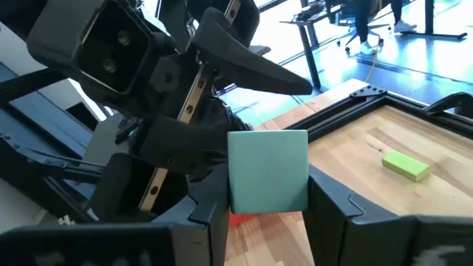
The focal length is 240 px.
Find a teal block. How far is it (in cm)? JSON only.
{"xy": [268, 159], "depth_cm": 8.9}
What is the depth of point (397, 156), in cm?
40.8
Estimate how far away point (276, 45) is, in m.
3.401
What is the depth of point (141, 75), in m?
0.149
